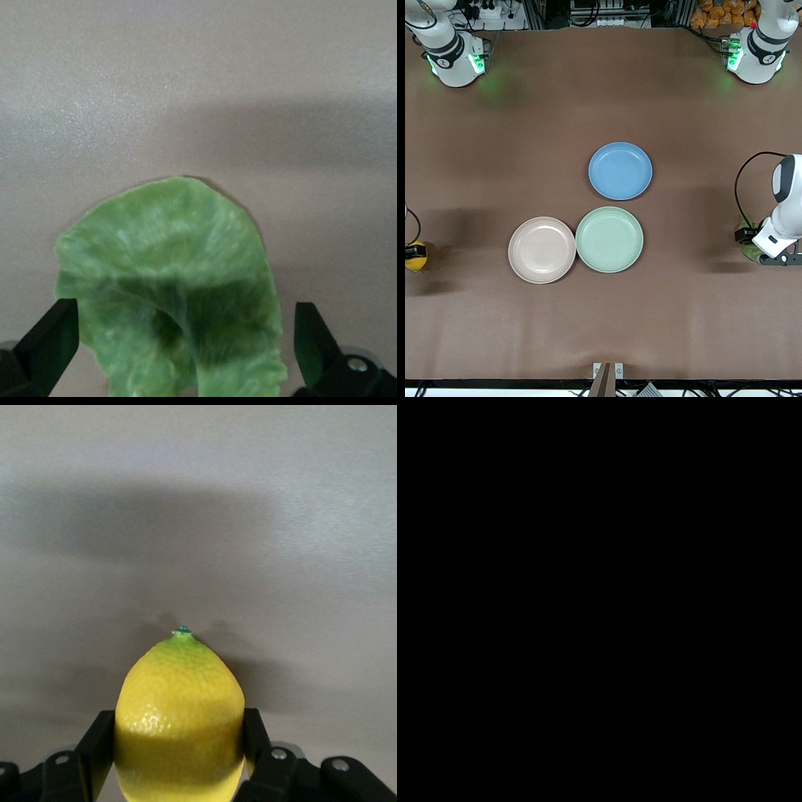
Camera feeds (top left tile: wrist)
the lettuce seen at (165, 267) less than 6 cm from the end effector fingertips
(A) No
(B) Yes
B
